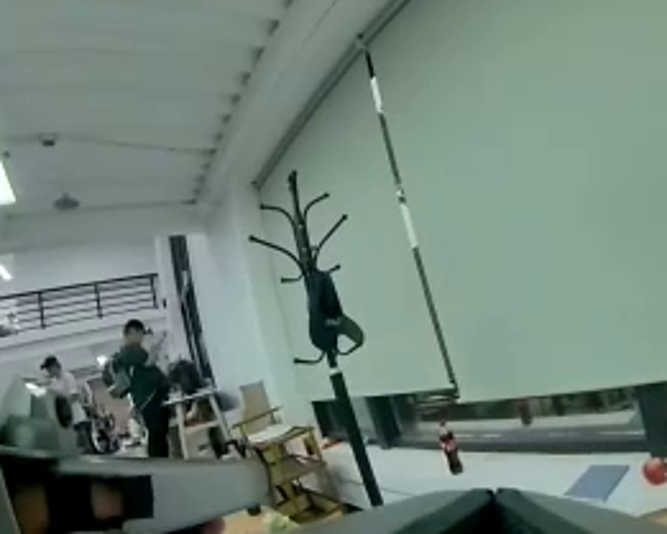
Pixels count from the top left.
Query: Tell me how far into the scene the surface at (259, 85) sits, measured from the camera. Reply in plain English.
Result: Looks like 8.3 ft.
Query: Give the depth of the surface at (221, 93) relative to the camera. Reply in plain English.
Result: It's 9.3 ft away.
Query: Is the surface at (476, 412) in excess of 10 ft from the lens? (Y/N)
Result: N
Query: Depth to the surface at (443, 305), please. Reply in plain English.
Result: About 5.3 ft.
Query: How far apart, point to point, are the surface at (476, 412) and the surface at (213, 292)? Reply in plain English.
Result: Straight line: 10.9 ft.
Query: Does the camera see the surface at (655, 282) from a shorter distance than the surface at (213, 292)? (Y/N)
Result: Y
